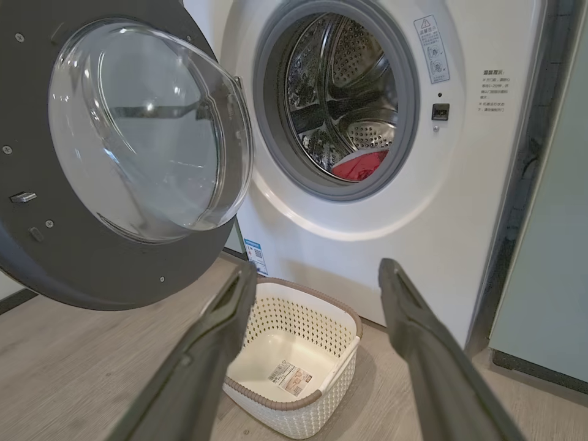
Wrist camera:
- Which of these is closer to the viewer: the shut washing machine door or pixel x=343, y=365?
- The camera can't see the shut washing machine door from here.
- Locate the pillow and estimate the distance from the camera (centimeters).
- I don't see a pillow.
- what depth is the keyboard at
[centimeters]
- I don't see the keyboard anywhere in the frame.
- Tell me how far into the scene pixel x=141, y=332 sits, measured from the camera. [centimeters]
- The camera is 81 cm from pixel x=141, y=332.
